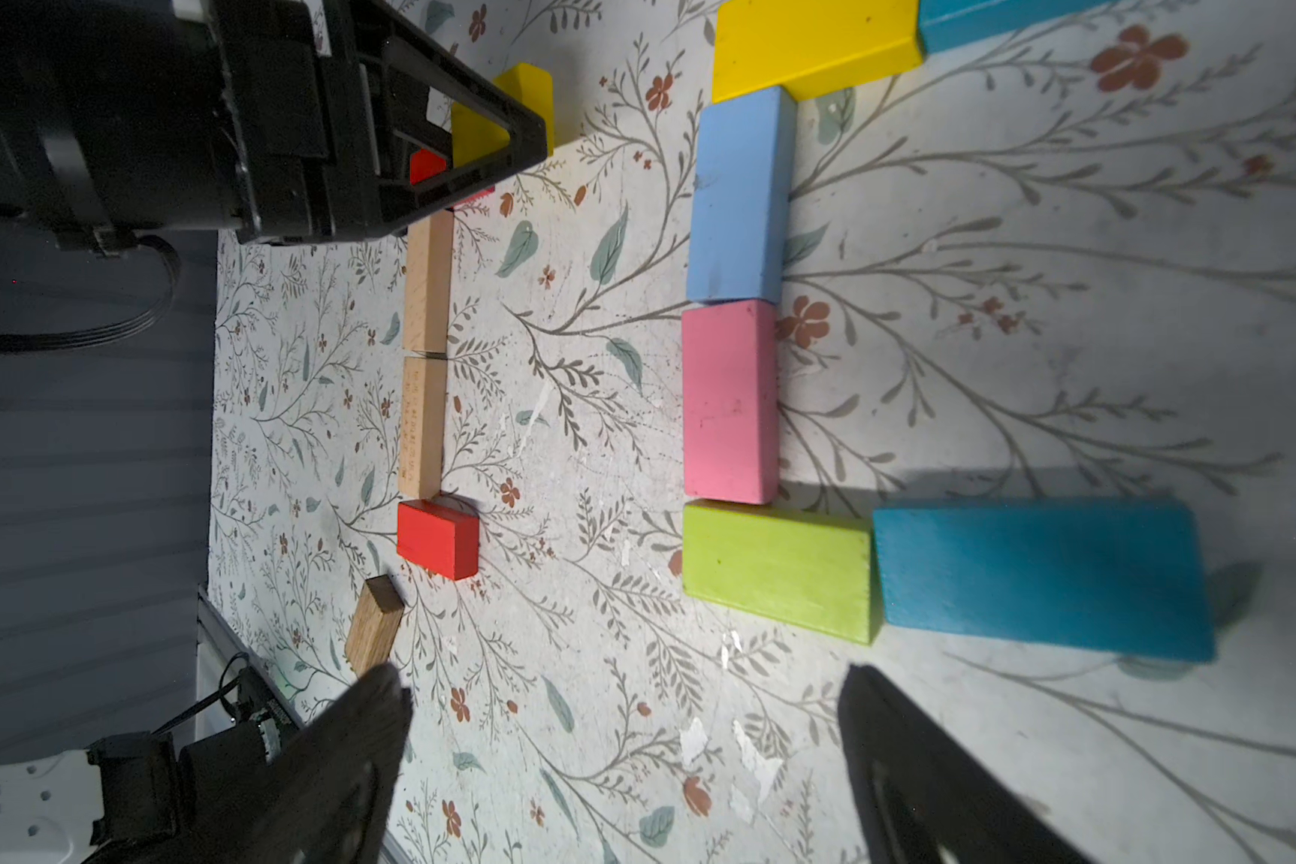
When the red block @ x=436, y=530 and the yellow block @ x=822, y=32 are compared by camera distance, the farther is the red block.
A grasp on the red block @ x=436, y=530 requires a jaw opening of about 3 cm.
